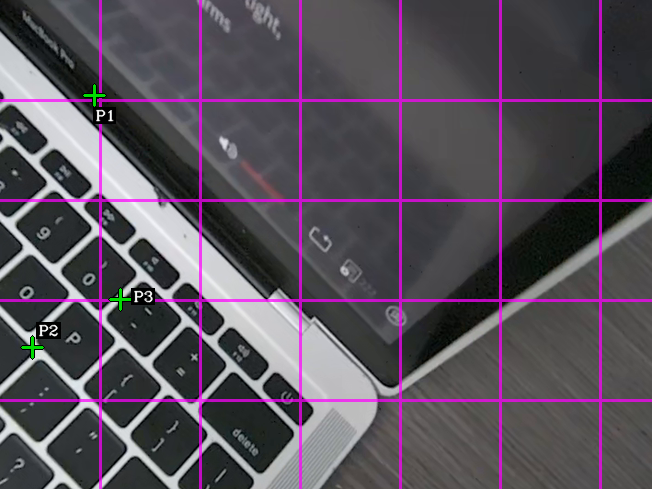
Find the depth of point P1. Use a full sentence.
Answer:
The distance between the lens and point P1 is 202 millimeters.
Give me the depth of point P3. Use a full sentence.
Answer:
Point P3 has a depth from the camera of 185 millimeters.
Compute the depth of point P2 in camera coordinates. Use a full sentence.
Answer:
Measured from the camera, point P2 is 173 millimeters away.
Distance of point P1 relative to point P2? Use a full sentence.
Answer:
distance from point P2 to point P1 is roughly 78 millimeters
